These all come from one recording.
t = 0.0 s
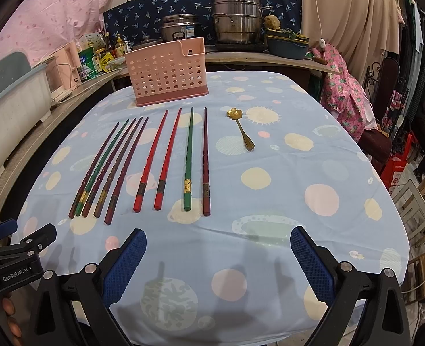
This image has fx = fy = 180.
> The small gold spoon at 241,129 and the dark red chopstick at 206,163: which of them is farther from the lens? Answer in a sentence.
Of the small gold spoon at 241,129 and the dark red chopstick at 206,163, the more remote from the camera is the small gold spoon.
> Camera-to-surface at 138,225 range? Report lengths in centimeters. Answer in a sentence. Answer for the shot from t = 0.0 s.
The distance from the camera to the surface at 138,225 comes out to 17.7 centimeters.
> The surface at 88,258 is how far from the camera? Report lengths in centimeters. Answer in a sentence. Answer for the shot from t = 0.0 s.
The photo places the surface at 88,258 at a depth of 14.8 centimeters.
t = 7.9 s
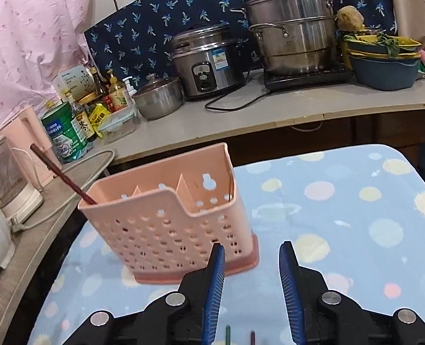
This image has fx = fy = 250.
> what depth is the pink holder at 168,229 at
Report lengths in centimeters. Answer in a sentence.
The estimated depth of the pink holder at 168,229 from the camera is 26.2 centimeters.
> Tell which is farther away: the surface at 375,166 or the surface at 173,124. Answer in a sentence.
From the camera's viewpoint, the farther of the surface at 375,166 and the surface at 173,124 is the surface at 173,124.
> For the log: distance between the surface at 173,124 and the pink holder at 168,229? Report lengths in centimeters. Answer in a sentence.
A straight line from the surface at 173,124 to the pink holder at 168,229 would be 55.5 centimeters long.
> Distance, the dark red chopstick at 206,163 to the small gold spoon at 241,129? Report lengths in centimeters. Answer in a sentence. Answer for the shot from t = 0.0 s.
The dark red chopstick at 206,163 and the small gold spoon at 241,129 sit about 9.4 centimeters from each other.
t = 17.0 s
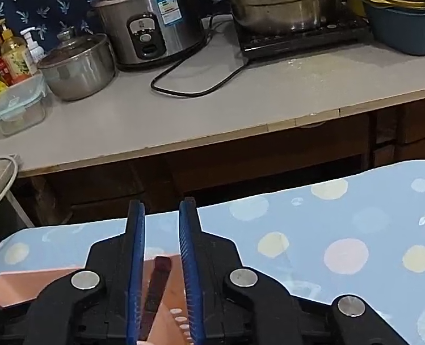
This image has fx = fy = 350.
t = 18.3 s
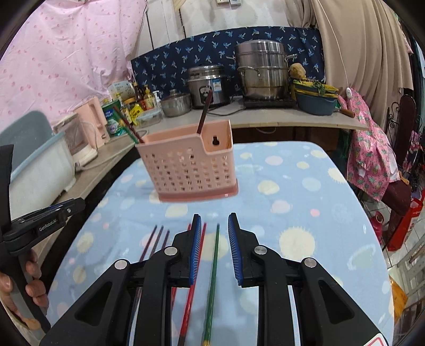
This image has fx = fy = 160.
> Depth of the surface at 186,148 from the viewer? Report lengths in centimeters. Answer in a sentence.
From where the picture was taken, the surface at 186,148 is about 28.2 centimeters away.
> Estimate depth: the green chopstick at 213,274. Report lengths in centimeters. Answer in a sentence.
In camera coordinates, the green chopstick at 213,274 has a depth of 21.3 centimeters.
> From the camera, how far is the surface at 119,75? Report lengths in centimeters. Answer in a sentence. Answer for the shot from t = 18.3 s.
The range from the camera to the surface at 119,75 is 90.5 centimeters.
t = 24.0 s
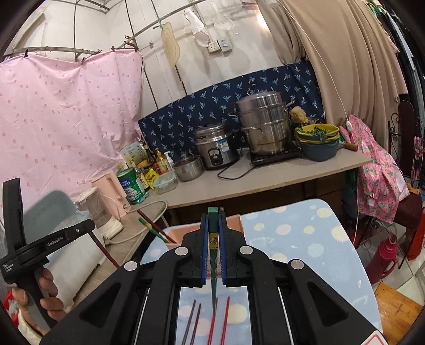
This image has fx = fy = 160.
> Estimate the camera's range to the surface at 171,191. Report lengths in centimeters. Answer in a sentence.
From where the picture was taken, the surface at 171,191 is about 93.4 centimeters away.
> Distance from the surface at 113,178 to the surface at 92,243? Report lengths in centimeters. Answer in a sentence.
The actual distance between the surface at 92,243 and the surface at 113,178 is close to 36.8 centimeters.
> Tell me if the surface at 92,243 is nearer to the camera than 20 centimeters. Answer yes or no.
No.
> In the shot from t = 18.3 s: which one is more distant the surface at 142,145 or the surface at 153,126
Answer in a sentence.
Out of the surface at 142,145 and the surface at 153,126, the one further from the camera is the surface at 153,126.
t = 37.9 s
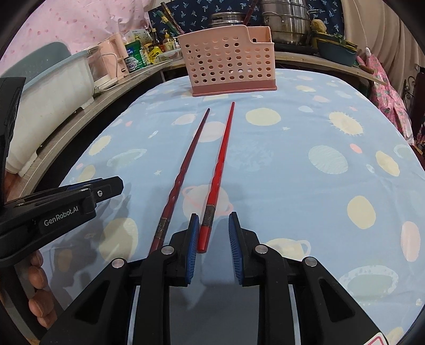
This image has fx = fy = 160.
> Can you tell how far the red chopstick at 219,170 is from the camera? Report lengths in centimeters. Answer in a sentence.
Looking through the camera, the red chopstick at 219,170 is about 16.4 centimeters away.
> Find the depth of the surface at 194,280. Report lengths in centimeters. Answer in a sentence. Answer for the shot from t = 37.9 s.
The surface at 194,280 is at a depth of 10.1 centimeters.
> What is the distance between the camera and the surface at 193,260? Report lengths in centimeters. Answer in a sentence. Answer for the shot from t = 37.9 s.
The distance between the lens and the surface at 193,260 is 8.2 centimeters.
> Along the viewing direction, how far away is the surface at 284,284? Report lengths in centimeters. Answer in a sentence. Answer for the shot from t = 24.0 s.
Seen from the camera, the surface at 284,284 lies at a depth of 6.0 centimeters.
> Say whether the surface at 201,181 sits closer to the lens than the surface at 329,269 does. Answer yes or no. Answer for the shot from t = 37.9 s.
No.
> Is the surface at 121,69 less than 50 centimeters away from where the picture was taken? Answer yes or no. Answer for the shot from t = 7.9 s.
No.
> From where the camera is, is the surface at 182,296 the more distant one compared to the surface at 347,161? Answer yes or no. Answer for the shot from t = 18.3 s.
No.
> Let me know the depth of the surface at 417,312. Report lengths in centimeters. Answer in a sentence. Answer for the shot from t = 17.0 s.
The surface at 417,312 sits 27.2 centimeters from the camera.
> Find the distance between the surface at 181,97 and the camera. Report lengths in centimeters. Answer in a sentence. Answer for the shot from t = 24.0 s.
The photo places the surface at 181,97 at a depth of 120.2 centimeters.
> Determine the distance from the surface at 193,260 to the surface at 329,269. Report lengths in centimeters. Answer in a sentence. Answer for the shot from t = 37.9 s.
The surface at 329,269 lies at a distance from the surface at 193,260 of about 9.7 centimeters.
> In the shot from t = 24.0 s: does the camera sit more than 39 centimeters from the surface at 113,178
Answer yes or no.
Yes.
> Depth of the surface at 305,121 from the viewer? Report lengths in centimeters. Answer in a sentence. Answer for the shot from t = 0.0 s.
Relative to the camera, the surface at 305,121 sits at a depth of 29.2 centimeters.
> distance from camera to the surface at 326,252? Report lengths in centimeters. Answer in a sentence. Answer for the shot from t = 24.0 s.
The estimated depth of the surface at 326,252 from the camera is 31.0 centimeters.
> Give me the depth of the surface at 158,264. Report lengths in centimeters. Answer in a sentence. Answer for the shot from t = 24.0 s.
The range from the camera to the surface at 158,264 is 6.5 centimeters.
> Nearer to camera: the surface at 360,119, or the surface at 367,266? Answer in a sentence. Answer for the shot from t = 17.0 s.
Between the surface at 367,266 and the surface at 360,119, the nearer to the camera turns out to be the surface at 367,266.
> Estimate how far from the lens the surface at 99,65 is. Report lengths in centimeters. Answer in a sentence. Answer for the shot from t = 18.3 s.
The surface at 99,65 appears at a camera distance of 68.4 centimeters.
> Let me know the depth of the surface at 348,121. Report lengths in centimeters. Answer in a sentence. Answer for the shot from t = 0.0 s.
The distance from the camera to the surface at 348,121 is 76.7 centimeters.
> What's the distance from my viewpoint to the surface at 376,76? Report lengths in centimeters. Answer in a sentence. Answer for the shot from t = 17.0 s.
The surface at 376,76 is at a depth of 55.3 centimeters.
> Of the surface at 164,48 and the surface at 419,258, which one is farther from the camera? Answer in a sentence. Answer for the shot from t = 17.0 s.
Of the pair the surface at 419,258 and the surface at 164,48, the one farther out is the surface at 164,48.
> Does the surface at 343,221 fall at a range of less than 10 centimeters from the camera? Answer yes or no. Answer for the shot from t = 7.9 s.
No.
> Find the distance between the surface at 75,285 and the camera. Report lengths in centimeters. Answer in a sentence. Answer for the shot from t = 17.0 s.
The depth of the surface at 75,285 is 7.3 centimeters.
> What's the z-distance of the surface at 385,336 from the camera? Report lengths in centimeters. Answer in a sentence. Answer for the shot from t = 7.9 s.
The distance between the lens and the surface at 385,336 is 5.1 centimeters.
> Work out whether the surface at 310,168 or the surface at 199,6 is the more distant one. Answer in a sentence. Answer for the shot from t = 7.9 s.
Comparing the surface at 199,6 and the surface at 310,168, the more distant object is the surface at 199,6.
